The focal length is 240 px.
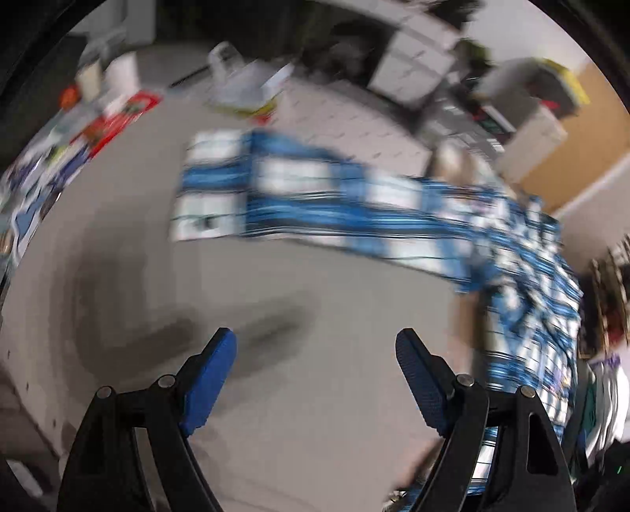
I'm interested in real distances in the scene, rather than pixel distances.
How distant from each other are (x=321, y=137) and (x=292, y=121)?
15.7 centimetres

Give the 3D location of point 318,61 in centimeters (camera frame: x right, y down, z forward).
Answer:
(1.7, -123.1, 106.7)

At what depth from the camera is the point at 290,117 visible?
0.958 m

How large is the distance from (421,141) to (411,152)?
89 millimetres

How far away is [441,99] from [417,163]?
406 mm

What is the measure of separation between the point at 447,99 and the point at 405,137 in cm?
34.6

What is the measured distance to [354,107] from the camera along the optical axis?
1.135m

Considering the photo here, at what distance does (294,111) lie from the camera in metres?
0.985

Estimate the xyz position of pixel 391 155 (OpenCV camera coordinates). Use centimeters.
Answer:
(36.2, -53.8, 104.3)

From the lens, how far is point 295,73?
3.802 feet

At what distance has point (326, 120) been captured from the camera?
1.012 metres

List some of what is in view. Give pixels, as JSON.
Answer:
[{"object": "plaid shirt", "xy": [354, 205]}, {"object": "pale grey counter", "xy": [315, 414]}]

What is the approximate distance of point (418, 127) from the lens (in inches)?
40.62

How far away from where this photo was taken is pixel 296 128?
93.6cm

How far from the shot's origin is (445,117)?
88.7cm
